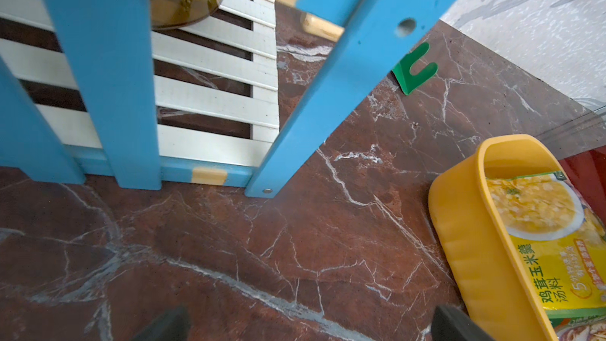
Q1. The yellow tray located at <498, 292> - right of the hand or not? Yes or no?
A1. yes

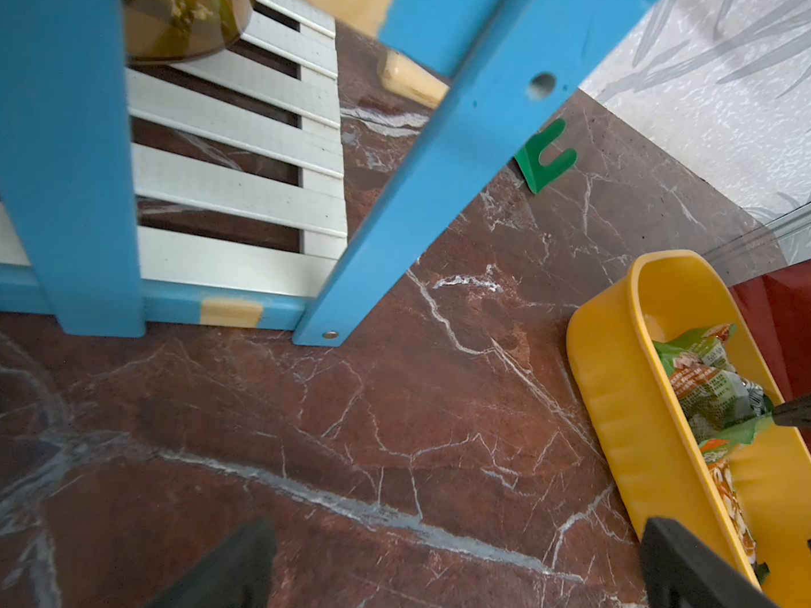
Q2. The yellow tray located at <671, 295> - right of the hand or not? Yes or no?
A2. yes

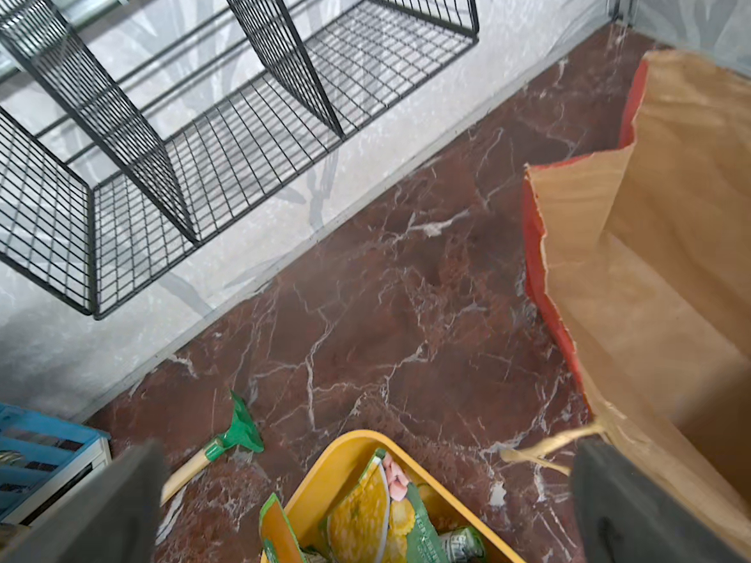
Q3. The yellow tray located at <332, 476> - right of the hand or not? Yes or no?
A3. no

